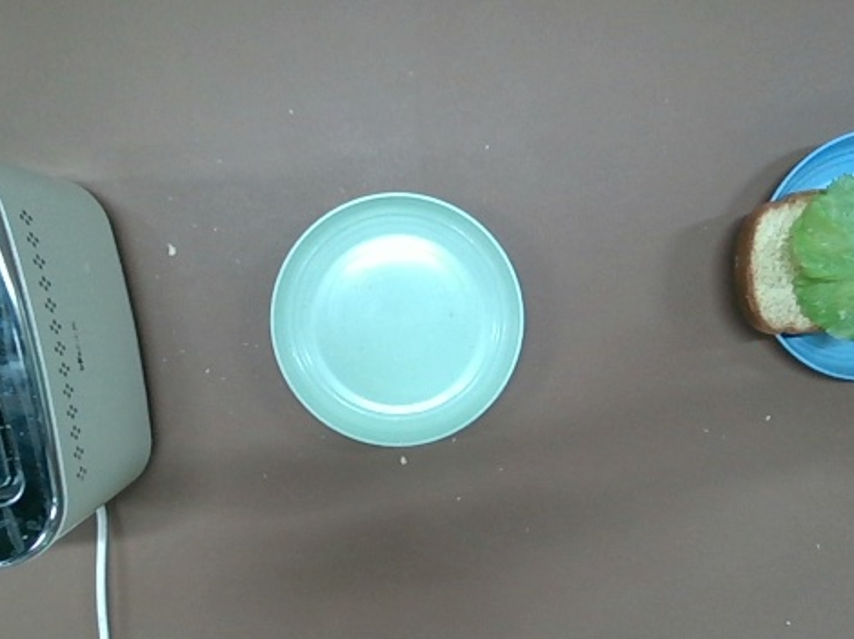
Looking at the gripper camera image, is the plate at (x=398, y=294) wider than 0.5 metres? Return a boolean.
false
in the frame, does the green lettuce leaf sit left or right of the plate at (x=398, y=294)?
right
